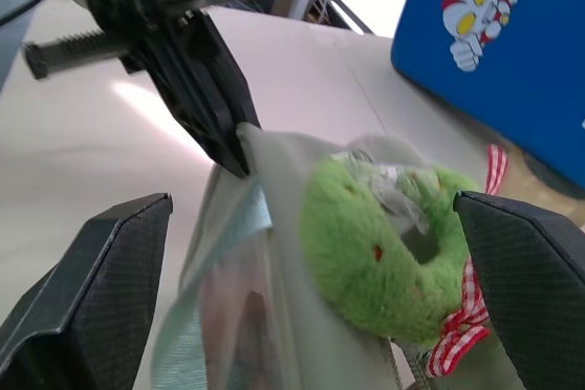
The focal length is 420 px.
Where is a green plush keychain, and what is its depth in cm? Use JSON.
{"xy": [394, 291], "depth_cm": 10.0}
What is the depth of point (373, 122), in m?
0.526
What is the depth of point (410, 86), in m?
0.628
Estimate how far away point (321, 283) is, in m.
0.104
